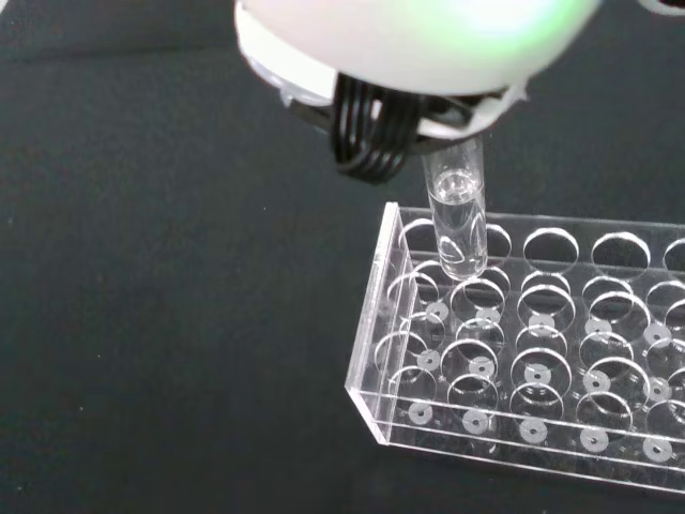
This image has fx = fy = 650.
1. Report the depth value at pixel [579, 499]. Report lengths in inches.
10.4 inches
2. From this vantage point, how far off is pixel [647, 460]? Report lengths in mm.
264 millimetres
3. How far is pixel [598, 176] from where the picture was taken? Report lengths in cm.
33.6 centimetres
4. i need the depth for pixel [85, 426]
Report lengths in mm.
323 millimetres
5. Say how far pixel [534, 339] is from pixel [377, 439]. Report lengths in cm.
8.4 centimetres
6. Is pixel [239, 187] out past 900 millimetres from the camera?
No
